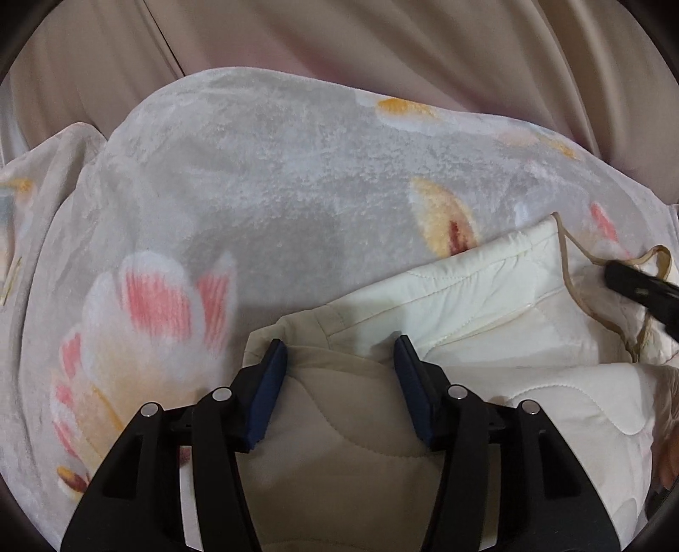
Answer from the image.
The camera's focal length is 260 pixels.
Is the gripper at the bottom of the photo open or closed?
It is open.
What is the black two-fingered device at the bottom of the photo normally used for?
Gripping and holding objects
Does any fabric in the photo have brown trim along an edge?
Yes, the cream quilted fabric has brown trim along an edge.
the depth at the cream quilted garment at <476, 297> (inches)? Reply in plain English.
4.6 inches from the camera.
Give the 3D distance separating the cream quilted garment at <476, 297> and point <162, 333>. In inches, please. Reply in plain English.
Approximately 6.4 inches.
